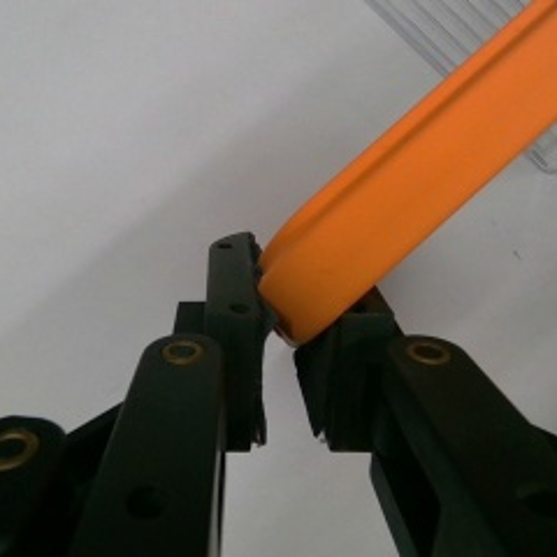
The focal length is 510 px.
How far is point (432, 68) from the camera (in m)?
0.261
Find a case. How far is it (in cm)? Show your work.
Position in the image: (449, 163)
Edge pixels: (418, 104), (488, 181)
Apparent span = √((488 - 418)² + (181 - 104)²) = 104 px
Actual span ≈ 1.8 cm
Depth = focal length × actual span / apparent span = 510 × 1.8 / 104 = 8.8 cm
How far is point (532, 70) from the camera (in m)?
0.078
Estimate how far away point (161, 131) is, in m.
0.257
